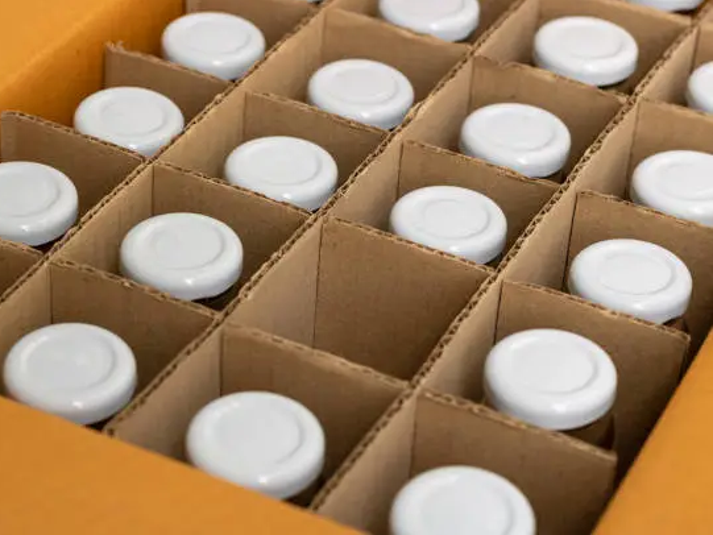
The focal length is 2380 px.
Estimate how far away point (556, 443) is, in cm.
71.5
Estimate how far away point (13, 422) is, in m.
0.706
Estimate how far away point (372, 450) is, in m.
0.709
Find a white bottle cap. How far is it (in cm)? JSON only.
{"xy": [258, 443], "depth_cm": 71.0}
